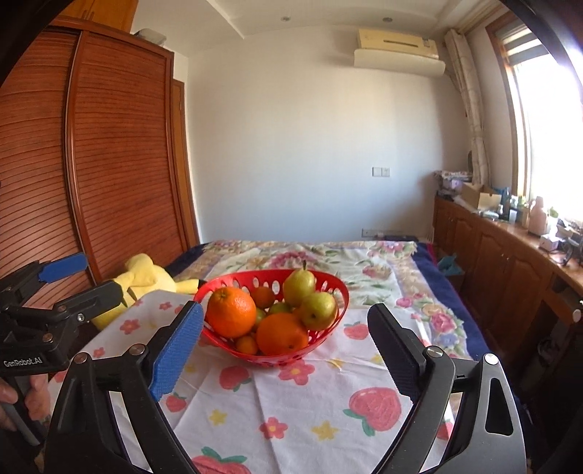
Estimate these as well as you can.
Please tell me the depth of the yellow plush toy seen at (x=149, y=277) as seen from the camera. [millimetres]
719 millimetres

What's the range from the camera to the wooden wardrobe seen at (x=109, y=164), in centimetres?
73.6 centimetres

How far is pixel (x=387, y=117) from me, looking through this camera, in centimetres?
168.7 centimetres

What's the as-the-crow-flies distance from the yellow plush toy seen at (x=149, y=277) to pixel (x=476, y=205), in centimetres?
197.5 centimetres

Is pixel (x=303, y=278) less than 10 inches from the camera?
nope

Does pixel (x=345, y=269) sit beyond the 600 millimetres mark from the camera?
yep

